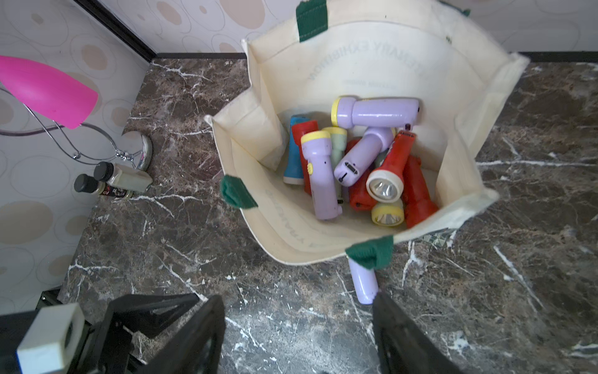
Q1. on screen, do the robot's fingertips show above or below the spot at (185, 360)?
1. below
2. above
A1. 2

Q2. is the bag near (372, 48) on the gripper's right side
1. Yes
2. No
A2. 1

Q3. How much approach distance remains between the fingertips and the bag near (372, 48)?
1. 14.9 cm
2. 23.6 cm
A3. 2

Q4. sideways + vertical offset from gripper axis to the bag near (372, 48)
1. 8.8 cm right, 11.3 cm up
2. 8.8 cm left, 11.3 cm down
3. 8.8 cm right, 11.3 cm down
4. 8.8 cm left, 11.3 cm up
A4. 1

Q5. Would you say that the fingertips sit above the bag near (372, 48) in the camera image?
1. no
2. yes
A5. 1

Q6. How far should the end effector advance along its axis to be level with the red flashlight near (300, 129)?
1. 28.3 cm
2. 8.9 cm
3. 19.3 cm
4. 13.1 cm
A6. 1

